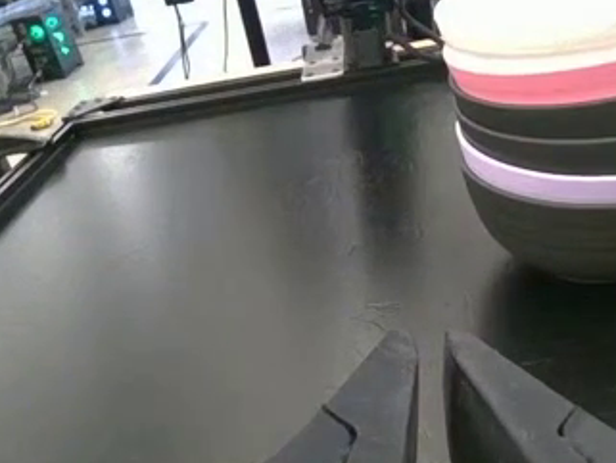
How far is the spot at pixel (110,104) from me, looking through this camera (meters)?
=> Approx. 0.814 m.
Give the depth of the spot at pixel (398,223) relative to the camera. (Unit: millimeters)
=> Approx. 450 mm.
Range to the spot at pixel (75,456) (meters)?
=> Approx. 0.326 m.
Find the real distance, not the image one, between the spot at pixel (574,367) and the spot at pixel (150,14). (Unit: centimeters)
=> Approx. 578.0 cm.
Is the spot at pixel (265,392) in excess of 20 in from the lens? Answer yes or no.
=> No.
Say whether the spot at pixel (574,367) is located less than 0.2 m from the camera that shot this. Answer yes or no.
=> No.
